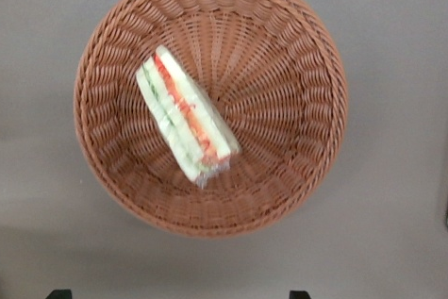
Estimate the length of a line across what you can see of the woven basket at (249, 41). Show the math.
Physical size: about 28.5 cm
Edges: (74, 101), (346, 101)
Size in pixels = 346 - 74 = 272 px
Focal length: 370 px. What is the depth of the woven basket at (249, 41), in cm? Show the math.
Depth = focal length * physical size / size in pixels = 370 * 28.5 / 272 = 38.8 cm
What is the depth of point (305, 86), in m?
0.418
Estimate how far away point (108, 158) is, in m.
0.425
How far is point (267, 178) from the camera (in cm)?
46.1
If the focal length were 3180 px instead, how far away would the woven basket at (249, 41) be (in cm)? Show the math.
Depth = focal length * physical size / size in pixels = 3180 * 28.5 / 272 = 333.2 cm
